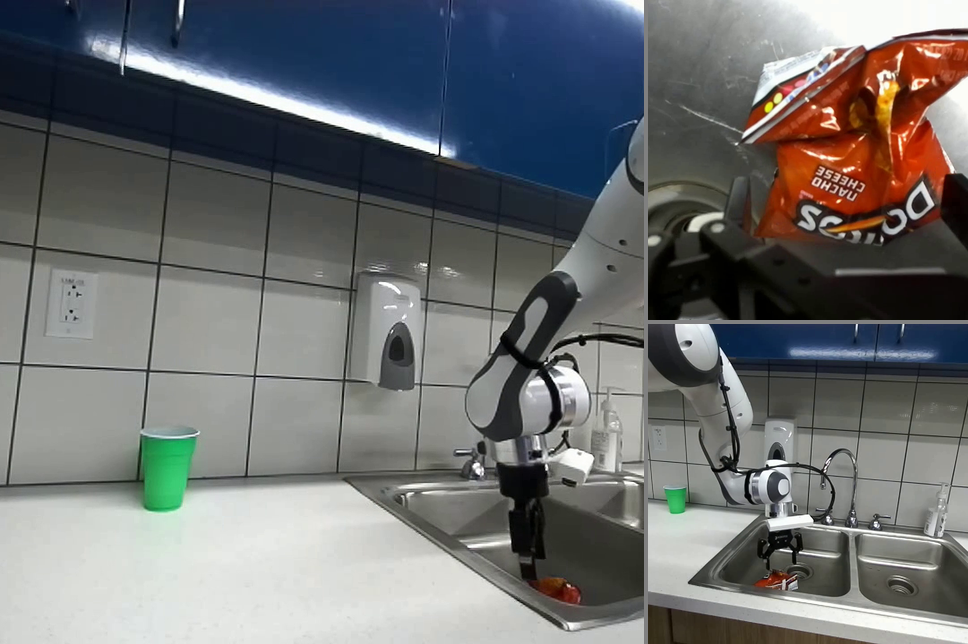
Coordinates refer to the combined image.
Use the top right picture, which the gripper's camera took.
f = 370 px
How far back from the lens is the packet at (835, 160)?
A: 28 cm B: 19 cm
Answer: B
What depth would a depth sensor at the camera report for point (896, 192)?
A: 7 cm B: 11 cm C: 19 cm D: 32 cm
Answer: C
Compared with point (864, 151), is point (697, 127) farther from the camera?
A: Yes B: No
Answer: A
I'd like the distance from the camera to point (762, 151).
A: 51 cm B: 24 cm C: 35 cm D: 76 cm
Answer: B
depth of point (683, 68)
A: 22 cm B: 38 cm
Answer: A
depth from camera for point (803, 237)
A: 53 cm B: 21 cm C: 83 cm D: 33 cm
Answer: B
Camera-to-point (800, 229) range?
A: 14 cm B: 20 cm
Answer: B
